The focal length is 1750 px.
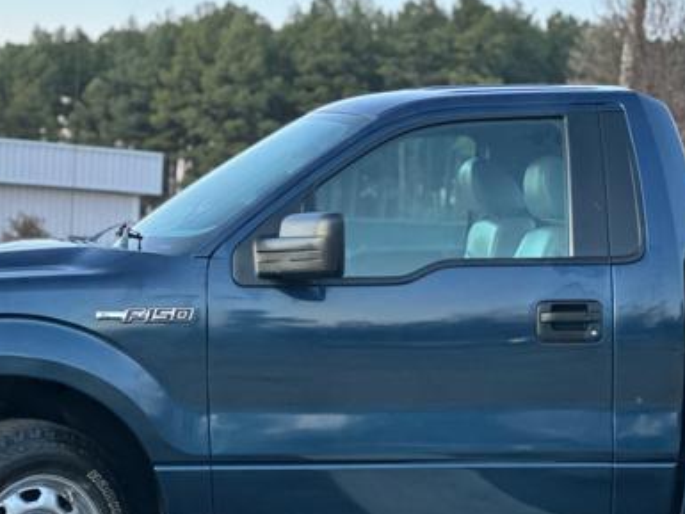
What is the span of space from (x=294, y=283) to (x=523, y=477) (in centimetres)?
100

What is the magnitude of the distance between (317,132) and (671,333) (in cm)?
141

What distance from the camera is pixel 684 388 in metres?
5.88

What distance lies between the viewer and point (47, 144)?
154ft

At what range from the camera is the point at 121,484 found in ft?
19.7

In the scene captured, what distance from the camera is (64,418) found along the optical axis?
601 centimetres

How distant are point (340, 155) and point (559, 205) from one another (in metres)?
0.77

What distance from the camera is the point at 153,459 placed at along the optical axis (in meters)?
5.75

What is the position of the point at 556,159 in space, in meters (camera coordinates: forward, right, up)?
(6.13, 0.74, 0.34)

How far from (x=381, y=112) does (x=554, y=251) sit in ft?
2.50

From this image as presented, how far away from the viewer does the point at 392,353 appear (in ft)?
19.0

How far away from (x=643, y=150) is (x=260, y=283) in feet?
4.69

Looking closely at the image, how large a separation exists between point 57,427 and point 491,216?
165cm

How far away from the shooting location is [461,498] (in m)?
5.81

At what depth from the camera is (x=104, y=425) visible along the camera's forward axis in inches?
234

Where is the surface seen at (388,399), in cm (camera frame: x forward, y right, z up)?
(578, 15, -47)

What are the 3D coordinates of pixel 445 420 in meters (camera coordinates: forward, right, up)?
(5.81, 0.34, -0.54)

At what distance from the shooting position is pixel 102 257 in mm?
5856
